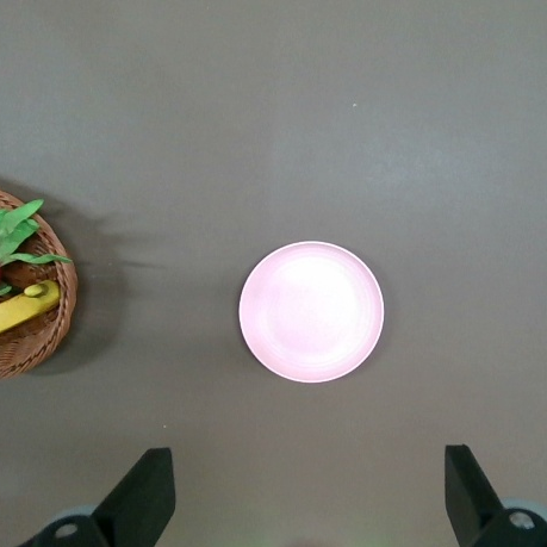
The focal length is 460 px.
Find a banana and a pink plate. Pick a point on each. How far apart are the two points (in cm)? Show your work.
Banana: pixel (39, 297), depth: about 57.4 cm
Pink plate: pixel (311, 310), depth: about 64.5 cm
Offset in the image plane: about 33.8 cm
Depth offset = 64.5 - 57.4 = 7.1 cm
Straight-line distance = sqrt(offset in the image plane^2 + depth offset^2) = sqrt(33.8^2 + 7.1^2) = 34.5 cm
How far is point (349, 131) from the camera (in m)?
0.620
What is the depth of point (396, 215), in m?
0.639
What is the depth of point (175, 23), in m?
0.593
